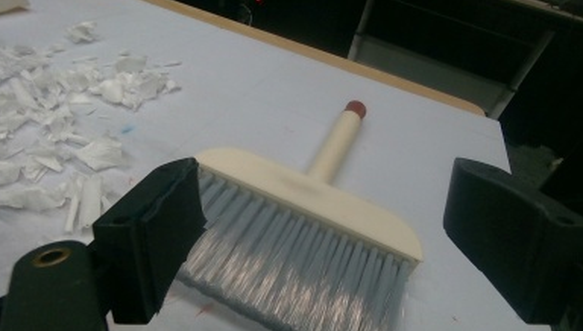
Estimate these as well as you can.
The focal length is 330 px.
How much greater is the camera distance to the spot at (318,29) than to the spot at (214,284)? 1.62 meters
How much greater is the camera distance to the spot at (509,66) than to the spot at (79,35)? 1.07 meters
How much greater is the camera distance to the spot at (574,31) than to the spot at (46,172)? 1.04 meters
What's the distance to the spot at (410,14) from the camera position? 1.51 meters
dist the spot at (46,172) to the spot at (79,35)? 0.24 meters
How far is the spot at (509,66) to the spot at (318,29)? 0.94 meters
Give the 3D distance separating the spot at (574,31) and the spot at (410,14). 0.63 meters
